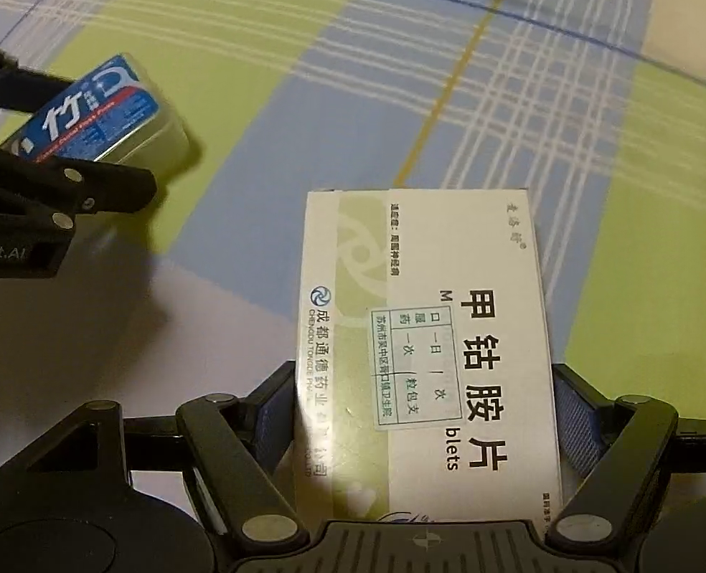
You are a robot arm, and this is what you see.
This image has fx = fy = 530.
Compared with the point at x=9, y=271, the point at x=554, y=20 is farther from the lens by 10 cm.
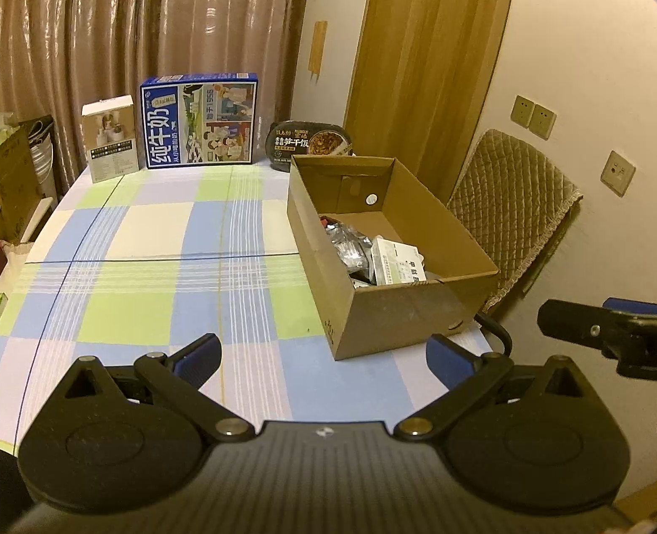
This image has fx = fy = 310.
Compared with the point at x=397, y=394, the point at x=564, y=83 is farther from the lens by 21 cm.
